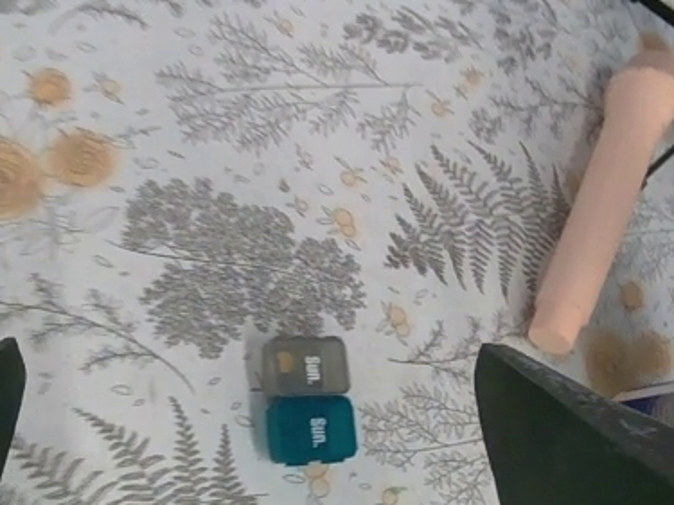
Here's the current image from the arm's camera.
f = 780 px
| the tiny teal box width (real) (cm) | 3 |
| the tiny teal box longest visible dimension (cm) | 4 |
